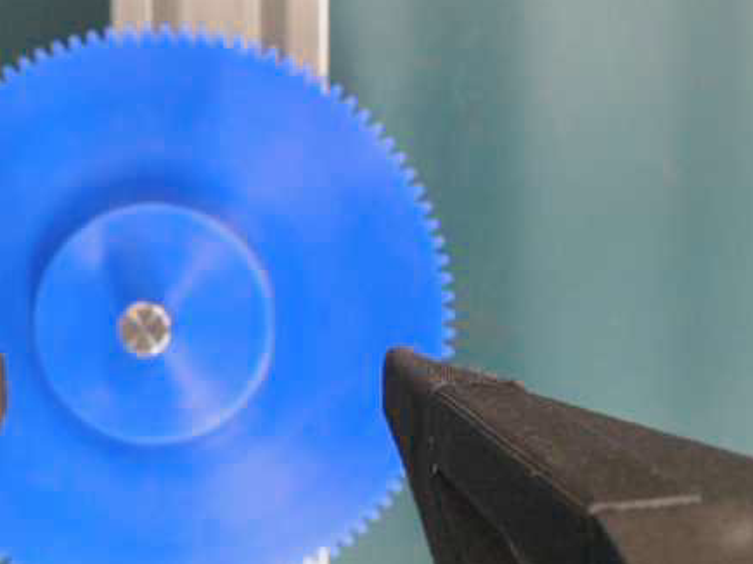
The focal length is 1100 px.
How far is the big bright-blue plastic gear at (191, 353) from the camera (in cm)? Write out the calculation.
Actual size ≈ 14.4 cm
Endpoints: (21, 61), (309, 556)
Size in pixels = √((309 − 21)² + (556 − 61)²) = 573 px
Distance from the camera = focal length × actual size / size in pixels = 1100 × 14.4 / 573 = 27.6 cm
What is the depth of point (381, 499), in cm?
27.7
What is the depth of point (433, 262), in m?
0.27
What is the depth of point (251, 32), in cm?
30.2
